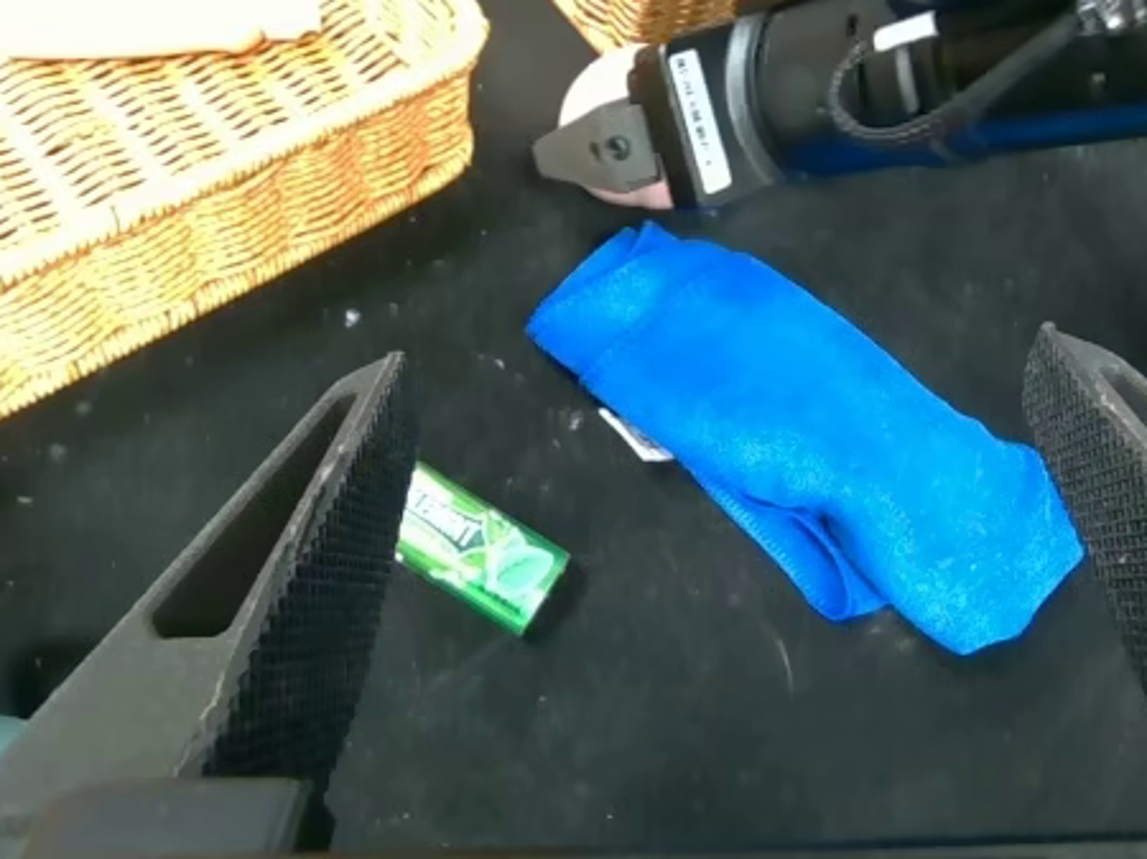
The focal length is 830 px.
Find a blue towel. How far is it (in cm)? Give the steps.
Pixel: (906, 513)
Endpoints: (568, 280), (1035, 608)
Span in pixels = √((1035 - 568)² + (608 - 280)²) = 571 px
Physical span ≈ 19.6 cm
Distance = focal length × physical span / span in pixels = 830 × 19.6 / 571 = 28.5 cm
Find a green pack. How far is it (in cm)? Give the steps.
Pixel: (470, 549)
Endpoints: (447, 588), (495, 510)
Span in pixels = √((495 - 447)² + (588 - 510)²) = 92 px
Physical span ≈ 2.9 cm
Distance = focal length × physical span / span in pixels = 830 × 2.9 / 92 = 26.2 cm
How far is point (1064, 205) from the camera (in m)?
0.42
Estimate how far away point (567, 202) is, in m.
0.35
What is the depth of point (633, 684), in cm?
27.7
